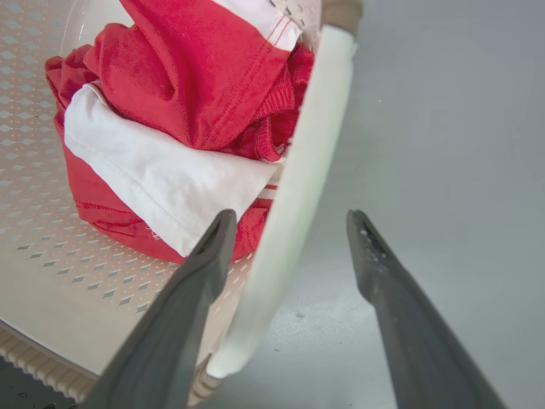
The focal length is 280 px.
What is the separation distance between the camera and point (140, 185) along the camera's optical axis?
201mm

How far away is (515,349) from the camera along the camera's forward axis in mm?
228

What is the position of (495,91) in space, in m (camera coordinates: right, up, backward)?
(0.164, 0.083, -0.194)

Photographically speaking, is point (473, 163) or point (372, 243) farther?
point (473, 163)

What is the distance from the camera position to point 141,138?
194mm

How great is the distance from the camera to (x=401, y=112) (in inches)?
8.47

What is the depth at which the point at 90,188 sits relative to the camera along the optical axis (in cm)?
21.5

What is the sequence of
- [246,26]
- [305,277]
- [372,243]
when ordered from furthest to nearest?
1. [305,277]
2. [246,26]
3. [372,243]

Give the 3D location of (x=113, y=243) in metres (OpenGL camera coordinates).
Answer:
(-0.126, -0.031, -0.227)

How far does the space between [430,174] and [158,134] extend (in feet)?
0.682

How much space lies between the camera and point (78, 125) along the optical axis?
193mm

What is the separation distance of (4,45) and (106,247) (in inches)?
7.80

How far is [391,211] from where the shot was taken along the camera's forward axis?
0.766 ft

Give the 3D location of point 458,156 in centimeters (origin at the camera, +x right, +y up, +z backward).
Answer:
(14.5, 3.8, -21.0)

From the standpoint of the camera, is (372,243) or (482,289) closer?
(372,243)

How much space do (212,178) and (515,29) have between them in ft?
0.790

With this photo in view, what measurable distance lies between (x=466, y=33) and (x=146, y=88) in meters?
0.227

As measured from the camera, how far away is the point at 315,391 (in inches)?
11.56

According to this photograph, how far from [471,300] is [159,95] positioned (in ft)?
0.958

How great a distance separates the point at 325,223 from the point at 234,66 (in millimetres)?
146

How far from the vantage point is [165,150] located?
0.648ft

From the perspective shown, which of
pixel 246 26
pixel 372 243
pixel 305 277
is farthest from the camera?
pixel 305 277

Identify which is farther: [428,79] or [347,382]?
[347,382]
